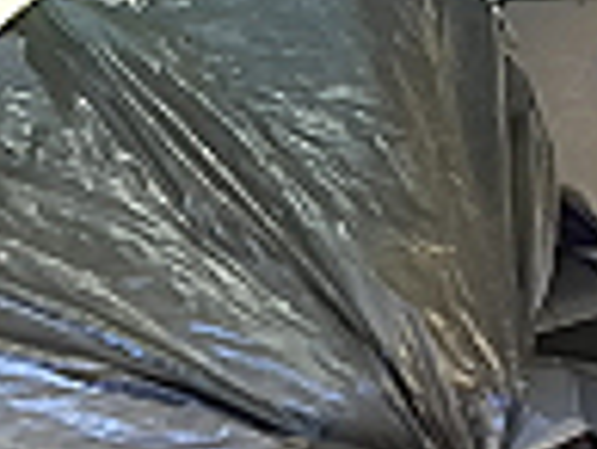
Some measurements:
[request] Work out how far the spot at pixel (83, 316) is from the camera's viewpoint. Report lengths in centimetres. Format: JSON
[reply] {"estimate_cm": 14.4}
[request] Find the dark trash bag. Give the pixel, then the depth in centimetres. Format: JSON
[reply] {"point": [249, 187], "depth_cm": 15.0}
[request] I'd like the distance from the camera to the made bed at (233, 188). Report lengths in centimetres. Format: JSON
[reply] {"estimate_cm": null}
